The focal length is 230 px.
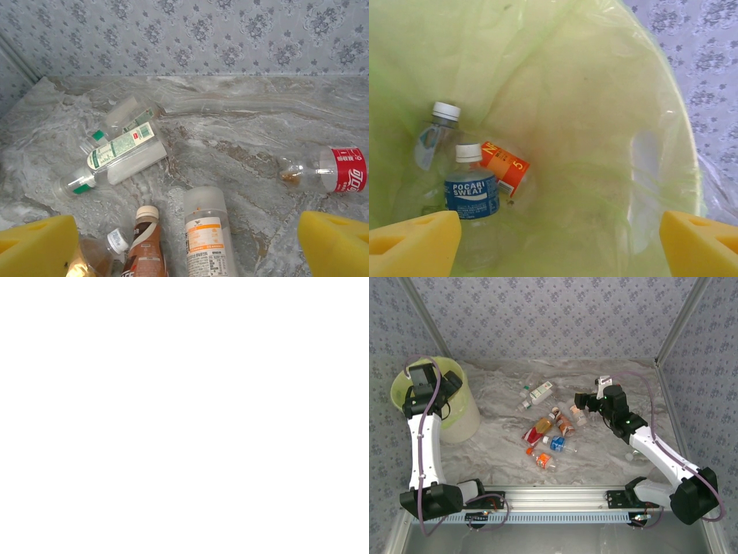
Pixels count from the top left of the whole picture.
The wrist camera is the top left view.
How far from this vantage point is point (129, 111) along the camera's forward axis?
17.78 inches

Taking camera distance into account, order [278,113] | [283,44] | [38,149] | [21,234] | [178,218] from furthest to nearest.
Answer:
[38,149]
[283,44]
[278,113]
[178,218]
[21,234]

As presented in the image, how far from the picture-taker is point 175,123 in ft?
1.520

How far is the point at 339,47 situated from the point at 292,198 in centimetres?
31.5

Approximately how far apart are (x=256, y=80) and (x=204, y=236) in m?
0.357

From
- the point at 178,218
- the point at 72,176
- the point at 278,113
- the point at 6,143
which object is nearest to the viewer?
the point at 178,218

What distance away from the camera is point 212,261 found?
0.240 meters

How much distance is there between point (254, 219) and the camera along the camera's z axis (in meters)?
0.312

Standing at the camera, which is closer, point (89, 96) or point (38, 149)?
point (38, 149)

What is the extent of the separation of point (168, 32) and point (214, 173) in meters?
0.335

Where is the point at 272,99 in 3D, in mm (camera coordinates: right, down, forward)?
(173, -79, 445)

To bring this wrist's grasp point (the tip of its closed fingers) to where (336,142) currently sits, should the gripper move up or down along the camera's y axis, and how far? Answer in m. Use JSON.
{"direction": "up", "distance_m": 0.030}

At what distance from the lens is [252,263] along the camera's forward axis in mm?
279

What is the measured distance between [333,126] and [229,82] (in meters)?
0.225

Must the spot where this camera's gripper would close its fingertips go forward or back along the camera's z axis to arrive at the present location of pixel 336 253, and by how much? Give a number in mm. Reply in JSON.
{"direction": "back", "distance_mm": 22}

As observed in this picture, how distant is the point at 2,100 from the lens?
68.9cm

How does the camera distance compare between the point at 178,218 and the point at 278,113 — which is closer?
the point at 178,218

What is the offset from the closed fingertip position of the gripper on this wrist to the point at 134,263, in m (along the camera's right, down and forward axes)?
(-0.060, 0.110, 0.167)

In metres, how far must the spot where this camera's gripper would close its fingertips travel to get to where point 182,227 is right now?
0.252

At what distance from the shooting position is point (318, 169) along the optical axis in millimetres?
287

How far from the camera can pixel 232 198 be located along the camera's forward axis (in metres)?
0.338

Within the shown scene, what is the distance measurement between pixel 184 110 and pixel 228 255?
0.304 metres

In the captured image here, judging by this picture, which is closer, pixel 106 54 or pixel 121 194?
pixel 121 194

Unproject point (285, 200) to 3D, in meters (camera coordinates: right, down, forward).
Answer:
(0.143, 0.088, 0.318)

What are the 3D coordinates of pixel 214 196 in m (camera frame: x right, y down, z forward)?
(0.038, 0.075, 0.291)

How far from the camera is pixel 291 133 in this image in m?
0.385

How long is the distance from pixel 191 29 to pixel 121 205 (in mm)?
383
